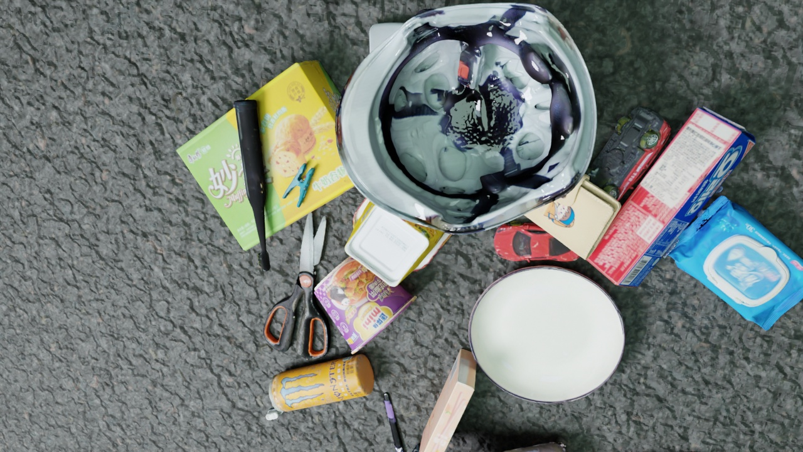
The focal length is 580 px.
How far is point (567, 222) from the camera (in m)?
0.65
